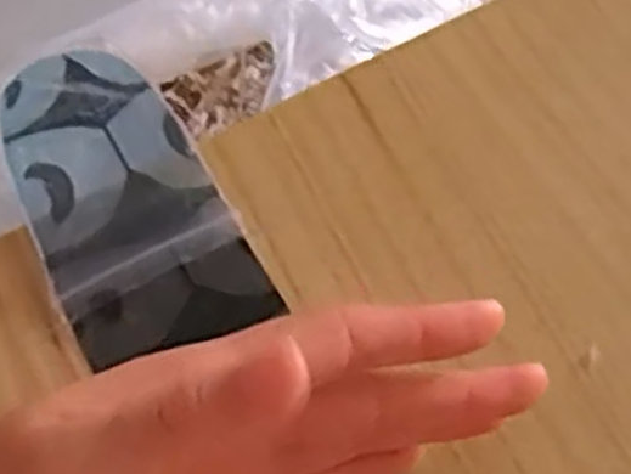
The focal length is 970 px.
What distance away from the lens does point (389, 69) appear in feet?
1.182

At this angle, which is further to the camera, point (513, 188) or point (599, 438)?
point (513, 188)

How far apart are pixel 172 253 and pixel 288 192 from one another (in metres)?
0.044

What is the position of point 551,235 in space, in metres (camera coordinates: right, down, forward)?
(0.078, -0.001, 0.316)

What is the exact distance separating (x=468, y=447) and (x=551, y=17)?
0.172m

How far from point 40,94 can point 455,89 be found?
5.65 inches

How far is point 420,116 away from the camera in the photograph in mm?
346

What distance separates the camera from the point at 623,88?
1.126 feet

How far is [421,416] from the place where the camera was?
0.253 meters

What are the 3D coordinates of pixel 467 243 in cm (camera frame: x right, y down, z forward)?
(5.0, 0.2, 31.6)

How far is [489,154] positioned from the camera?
1.095ft

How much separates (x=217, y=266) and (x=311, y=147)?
55 millimetres

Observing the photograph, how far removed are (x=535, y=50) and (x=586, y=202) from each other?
6.7 cm

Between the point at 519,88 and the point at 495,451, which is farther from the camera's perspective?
the point at 519,88

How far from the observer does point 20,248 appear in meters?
0.334

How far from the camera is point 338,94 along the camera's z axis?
1.169ft

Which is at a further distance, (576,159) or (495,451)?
(576,159)

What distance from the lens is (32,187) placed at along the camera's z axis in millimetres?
337

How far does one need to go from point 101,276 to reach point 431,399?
12.5 centimetres

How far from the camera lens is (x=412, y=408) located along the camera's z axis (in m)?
0.251

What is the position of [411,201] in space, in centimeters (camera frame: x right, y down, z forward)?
(3.2, -1.2, 32.7)
